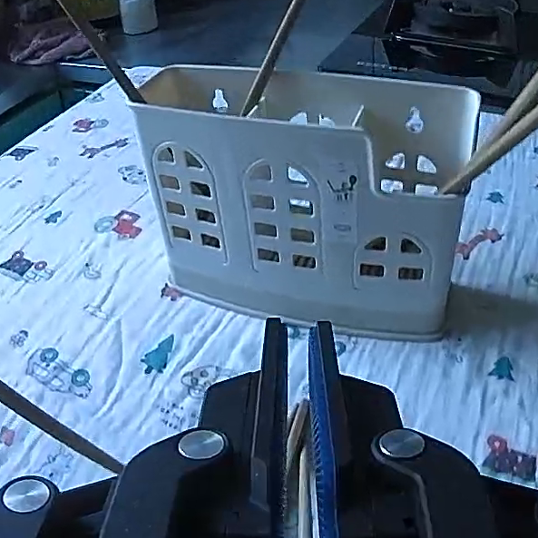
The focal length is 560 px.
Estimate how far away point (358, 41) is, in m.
0.82
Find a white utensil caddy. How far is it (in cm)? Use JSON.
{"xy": [303, 208], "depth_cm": 31.0}
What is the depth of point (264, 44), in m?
0.83
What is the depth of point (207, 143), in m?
0.30
